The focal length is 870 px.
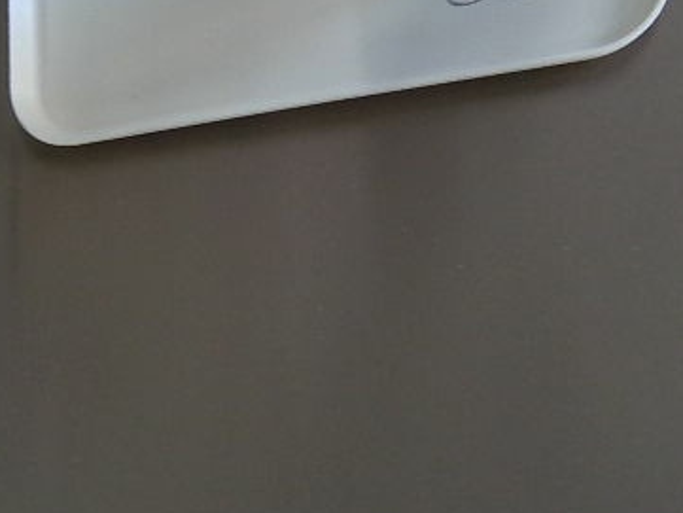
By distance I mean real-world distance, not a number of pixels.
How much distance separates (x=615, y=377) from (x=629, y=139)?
94mm

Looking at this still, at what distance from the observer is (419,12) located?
0.380 m

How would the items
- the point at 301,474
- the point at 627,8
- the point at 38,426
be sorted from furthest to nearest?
the point at 38,426, the point at 301,474, the point at 627,8

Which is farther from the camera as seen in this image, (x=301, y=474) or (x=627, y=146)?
(x=301, y=474)

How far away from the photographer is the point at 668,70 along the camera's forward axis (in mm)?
354

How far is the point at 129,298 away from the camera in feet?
1.346

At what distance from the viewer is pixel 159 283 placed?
0.407 meters

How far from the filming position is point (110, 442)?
0.406 meters

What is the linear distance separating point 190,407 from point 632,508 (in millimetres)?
188

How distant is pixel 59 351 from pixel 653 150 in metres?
0.281

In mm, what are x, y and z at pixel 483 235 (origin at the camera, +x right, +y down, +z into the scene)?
(59, -9, 369)

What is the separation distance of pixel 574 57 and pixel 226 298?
7.14 inches

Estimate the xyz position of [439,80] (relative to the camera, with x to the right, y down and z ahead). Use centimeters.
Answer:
(4.1, -7.4, 36.8)

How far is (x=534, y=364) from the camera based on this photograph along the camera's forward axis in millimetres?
360

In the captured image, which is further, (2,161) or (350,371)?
(2,161)

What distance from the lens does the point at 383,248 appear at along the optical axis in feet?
1.247

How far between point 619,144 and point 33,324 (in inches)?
11.09

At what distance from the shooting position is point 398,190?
1.248 feet

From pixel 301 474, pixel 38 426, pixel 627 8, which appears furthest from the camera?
pixel 38 426

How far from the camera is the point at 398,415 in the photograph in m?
0.372

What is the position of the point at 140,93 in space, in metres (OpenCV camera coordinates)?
(-0.097, -0.079, 0.416)

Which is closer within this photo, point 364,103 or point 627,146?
point 627,146

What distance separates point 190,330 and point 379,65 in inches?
5.80
